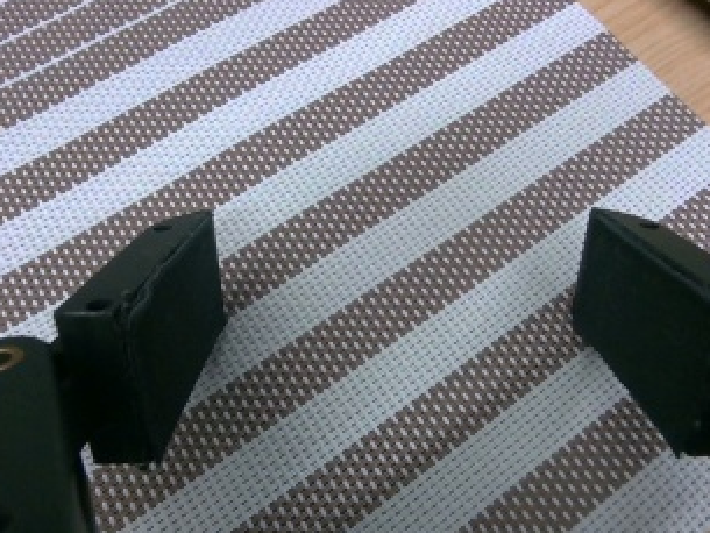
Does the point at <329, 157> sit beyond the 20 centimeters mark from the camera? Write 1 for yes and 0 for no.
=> 0
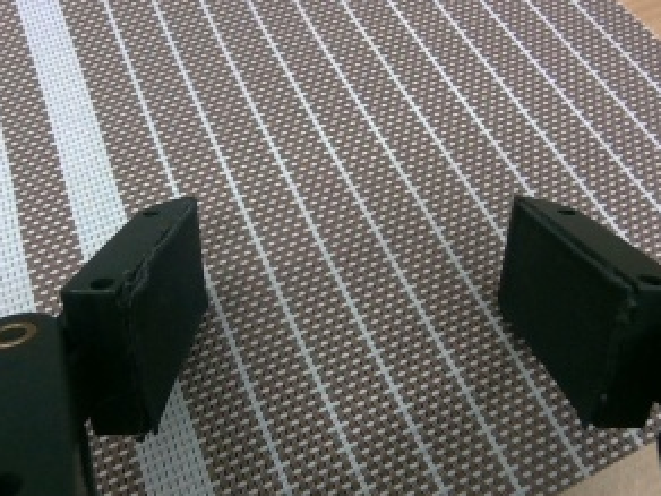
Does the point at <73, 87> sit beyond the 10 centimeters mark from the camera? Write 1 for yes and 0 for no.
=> 1
